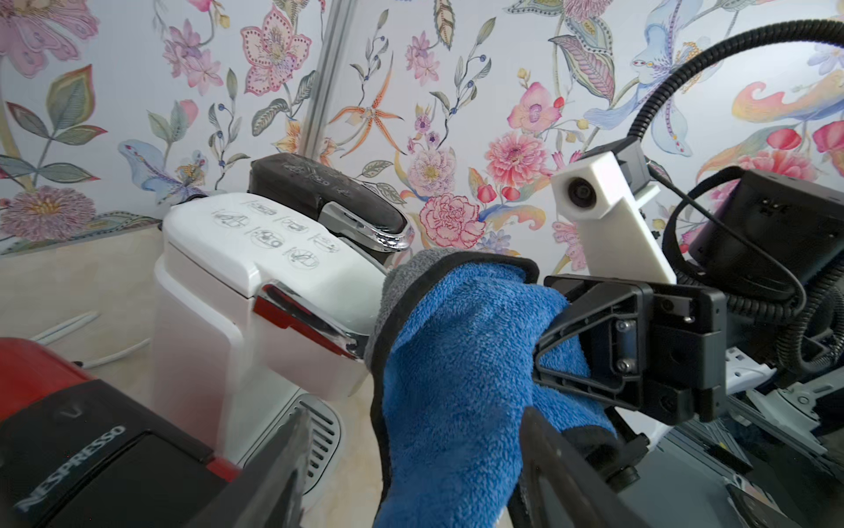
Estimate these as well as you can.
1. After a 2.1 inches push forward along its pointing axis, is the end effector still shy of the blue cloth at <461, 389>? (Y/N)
N
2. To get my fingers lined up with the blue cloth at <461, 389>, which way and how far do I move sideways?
1.9 centimetres right
